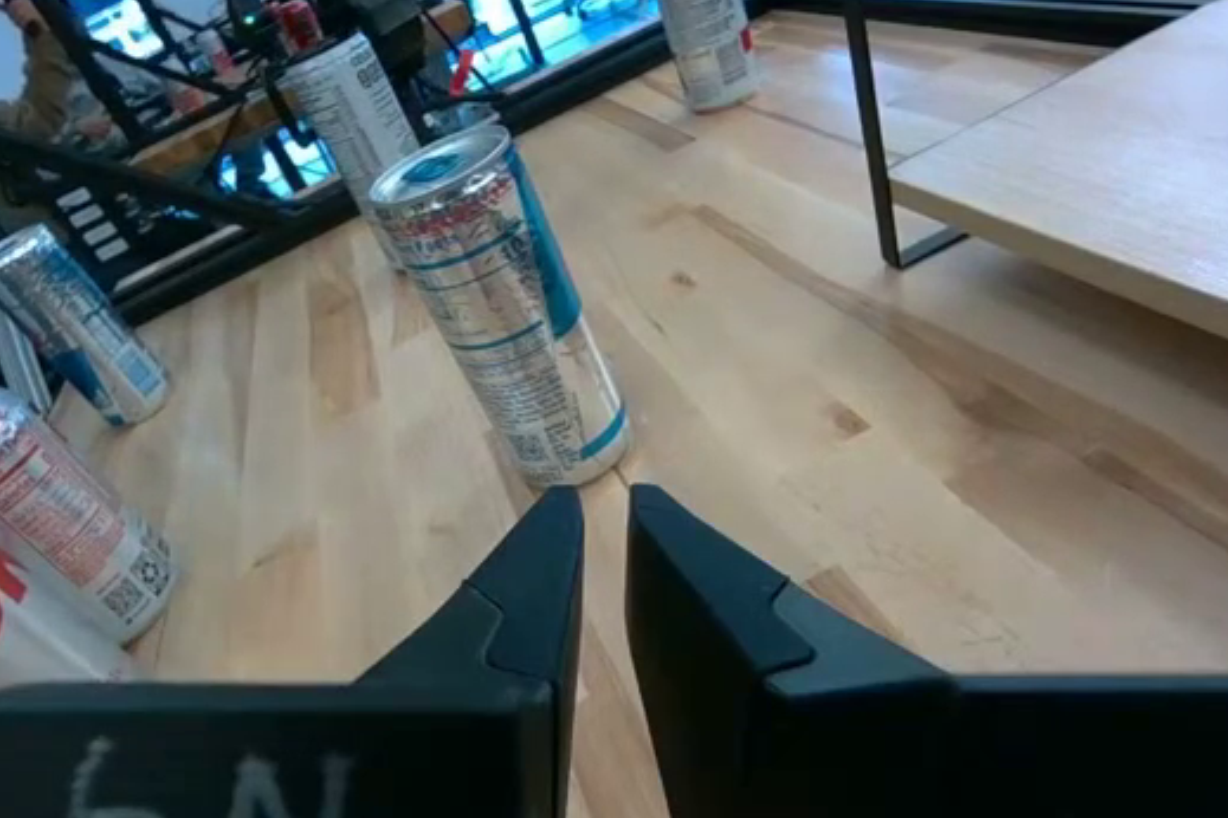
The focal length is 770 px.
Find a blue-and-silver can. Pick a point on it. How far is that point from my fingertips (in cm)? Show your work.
Where the fingertips would meet: at (615, 529), depth ≈ 10.9 cm
Blue-and-silver can: at (27, 270), depth ≈ 47.4 cm
Ahead = object depth - fingertip depth = 47.4 - 10.9 = 36.5 cm
Right of the fingertips ≈ -32.9 cm
Down from the fingertips ≈ -9.8 cm
Total distance = sqrt(ahead^2 + right^2 + down^2) = sqrt(36.5^2 + (-32.9)^2 + (-9.8)^2) = 50.1 cm
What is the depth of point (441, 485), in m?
0.33
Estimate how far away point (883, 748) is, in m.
0.04
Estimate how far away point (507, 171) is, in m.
0.25
